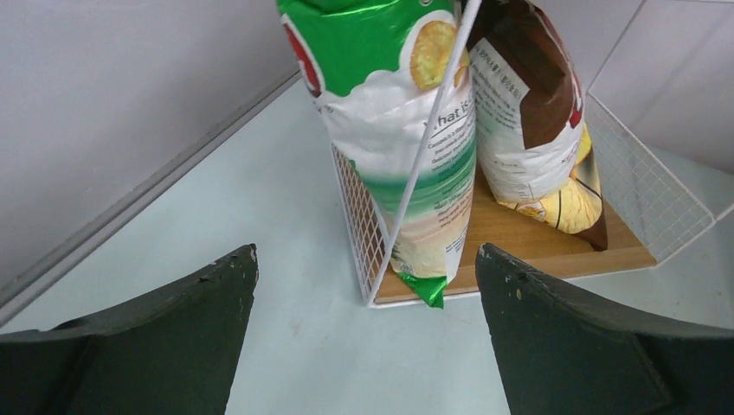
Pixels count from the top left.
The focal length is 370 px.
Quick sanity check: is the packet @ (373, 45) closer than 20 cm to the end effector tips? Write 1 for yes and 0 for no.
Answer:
1
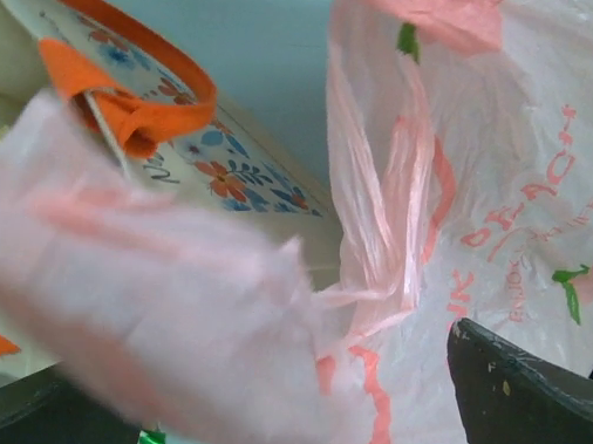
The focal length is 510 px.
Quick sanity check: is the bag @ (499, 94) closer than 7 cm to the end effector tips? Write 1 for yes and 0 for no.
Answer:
0
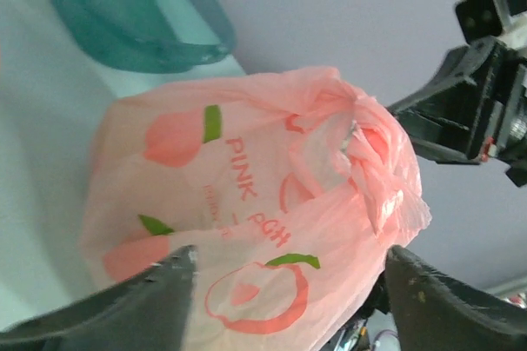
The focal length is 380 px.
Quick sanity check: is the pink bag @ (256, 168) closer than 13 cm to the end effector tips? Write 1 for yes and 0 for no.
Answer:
0
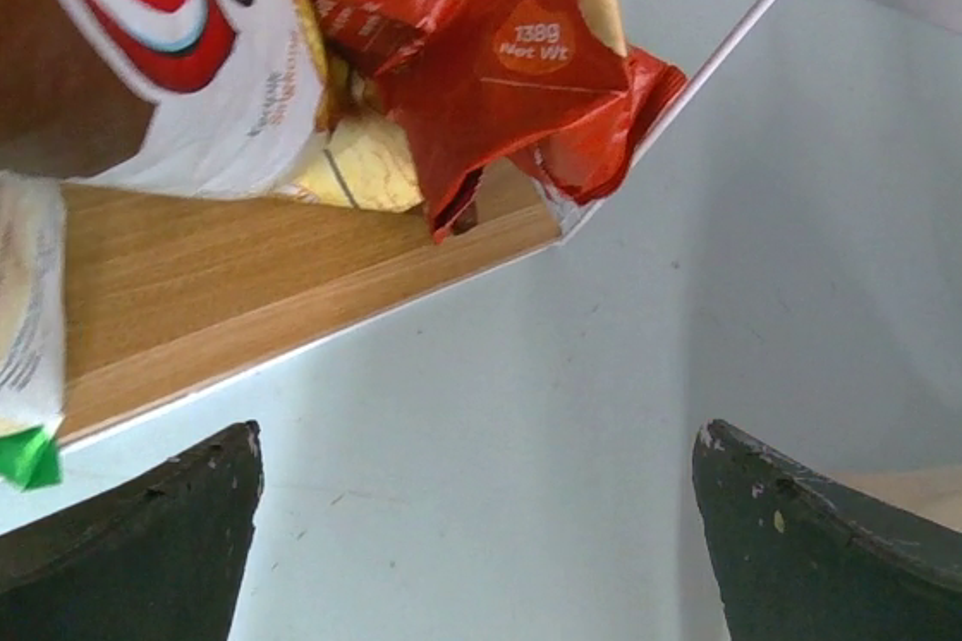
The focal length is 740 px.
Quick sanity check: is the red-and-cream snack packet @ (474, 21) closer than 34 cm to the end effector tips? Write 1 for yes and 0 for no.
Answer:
1
